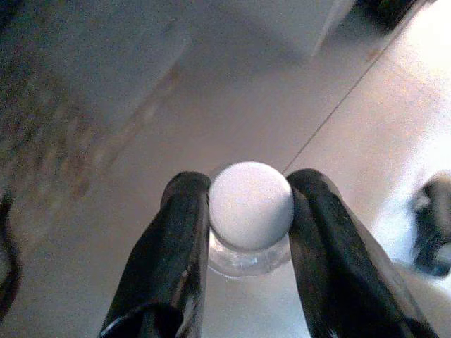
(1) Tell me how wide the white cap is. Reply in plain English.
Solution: About 0.025 m.
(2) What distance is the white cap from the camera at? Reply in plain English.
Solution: The white cap sits about 0.086 m away.
